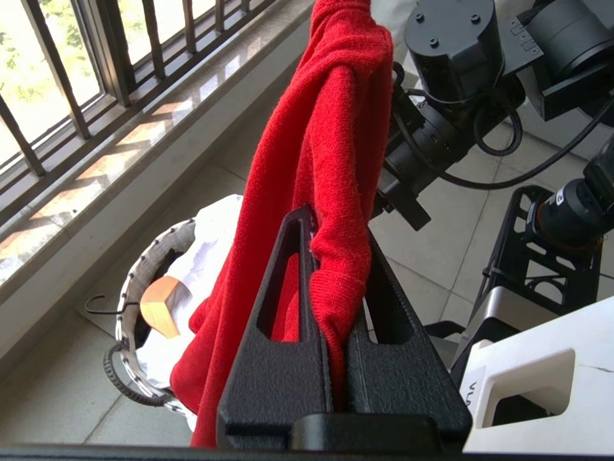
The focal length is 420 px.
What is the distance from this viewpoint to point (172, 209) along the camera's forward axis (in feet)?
4.049

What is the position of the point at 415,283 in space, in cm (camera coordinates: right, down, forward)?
(31.7, 15.6, 123.4)

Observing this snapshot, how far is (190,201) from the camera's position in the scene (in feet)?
4.129

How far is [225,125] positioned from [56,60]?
0.615m

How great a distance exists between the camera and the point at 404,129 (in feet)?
1.124

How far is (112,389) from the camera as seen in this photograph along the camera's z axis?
37.34 inches

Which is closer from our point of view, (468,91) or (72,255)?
(468,91)

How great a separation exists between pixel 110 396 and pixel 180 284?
412mm

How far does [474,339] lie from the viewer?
1.884 feet

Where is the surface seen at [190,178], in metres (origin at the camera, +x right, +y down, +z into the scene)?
(-0.362, -0.160, 1.283)

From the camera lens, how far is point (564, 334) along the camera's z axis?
0.393 m

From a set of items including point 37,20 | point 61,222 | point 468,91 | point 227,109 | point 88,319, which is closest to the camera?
point 468,91

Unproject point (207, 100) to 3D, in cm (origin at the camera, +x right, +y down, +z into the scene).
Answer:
(-27.2, -35.4, 112.5)

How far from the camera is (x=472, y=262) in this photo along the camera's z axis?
1.304 metres

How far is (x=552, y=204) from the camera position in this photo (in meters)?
0.636

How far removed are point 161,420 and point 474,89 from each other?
93.8 cm

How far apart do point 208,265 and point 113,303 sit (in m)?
0.436

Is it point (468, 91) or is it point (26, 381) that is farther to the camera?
point (26, 381)

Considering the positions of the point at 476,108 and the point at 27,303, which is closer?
the point at 476,108

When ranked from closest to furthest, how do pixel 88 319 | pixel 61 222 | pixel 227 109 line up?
pixel 61 222 < pixel 88 319 < pixel 227 109

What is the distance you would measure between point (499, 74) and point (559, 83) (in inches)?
1.82

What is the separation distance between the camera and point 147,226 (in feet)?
3.868

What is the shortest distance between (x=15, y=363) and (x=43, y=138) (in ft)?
1.731
